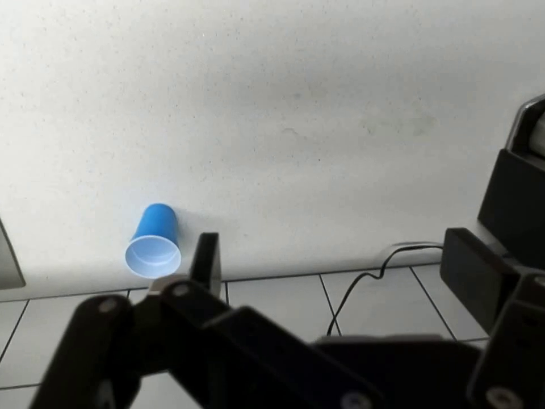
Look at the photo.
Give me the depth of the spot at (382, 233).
84.1cm
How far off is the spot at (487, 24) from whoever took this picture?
65.1cm
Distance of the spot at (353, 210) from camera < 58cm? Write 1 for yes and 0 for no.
0
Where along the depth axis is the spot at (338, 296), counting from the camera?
84.0cm
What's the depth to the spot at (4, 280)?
77.5cm
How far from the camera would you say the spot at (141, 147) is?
68.6cm
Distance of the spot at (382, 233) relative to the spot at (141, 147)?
49.0cm
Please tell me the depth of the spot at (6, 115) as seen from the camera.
63.2cm
